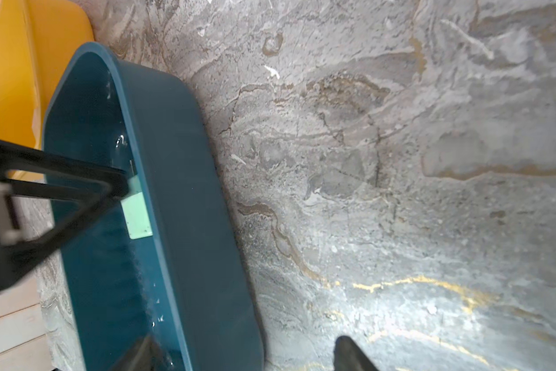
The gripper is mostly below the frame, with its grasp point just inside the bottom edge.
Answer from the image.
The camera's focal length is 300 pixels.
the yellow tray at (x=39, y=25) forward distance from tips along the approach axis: 23.7 centimeters
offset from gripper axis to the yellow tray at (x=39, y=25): left 19.0 centimeters / up 9.0 centimeters
